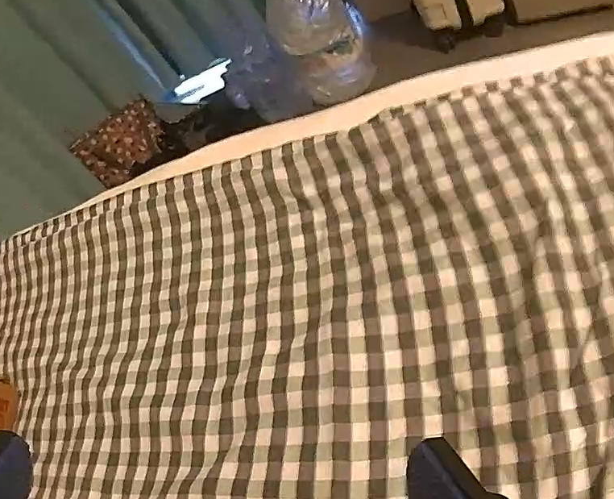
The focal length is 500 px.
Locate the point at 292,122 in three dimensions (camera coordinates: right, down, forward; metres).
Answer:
(-0.010, -0.107, 0.410)

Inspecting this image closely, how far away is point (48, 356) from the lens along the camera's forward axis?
0.373 m

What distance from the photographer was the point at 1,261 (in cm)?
47.9

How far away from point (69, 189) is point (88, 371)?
1167 millimetres

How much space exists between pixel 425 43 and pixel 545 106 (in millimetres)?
1389

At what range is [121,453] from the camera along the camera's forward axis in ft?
0.933

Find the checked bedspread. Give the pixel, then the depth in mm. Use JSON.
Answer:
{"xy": [383, 322], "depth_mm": 266}

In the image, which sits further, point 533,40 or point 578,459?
point 533,40

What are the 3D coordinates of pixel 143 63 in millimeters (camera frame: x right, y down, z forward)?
(-660, -801, 1908)

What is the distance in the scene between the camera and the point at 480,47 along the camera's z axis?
1.398 m

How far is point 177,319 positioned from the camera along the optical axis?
1.101 feet

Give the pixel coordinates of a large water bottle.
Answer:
[315, 31]

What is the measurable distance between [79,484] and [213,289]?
166 mm

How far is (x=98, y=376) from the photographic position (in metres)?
0.334

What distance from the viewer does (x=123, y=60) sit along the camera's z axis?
1811mm

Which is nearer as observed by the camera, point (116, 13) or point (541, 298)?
point (541, 298)

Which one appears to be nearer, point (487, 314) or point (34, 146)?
point (487, 314)

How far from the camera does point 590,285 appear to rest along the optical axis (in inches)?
8.78

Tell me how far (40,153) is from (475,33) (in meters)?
1.381
